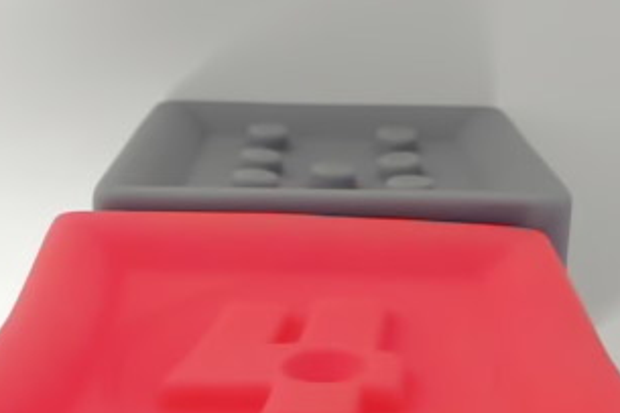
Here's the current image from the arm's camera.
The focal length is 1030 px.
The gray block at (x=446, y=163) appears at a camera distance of 144 millimeters.
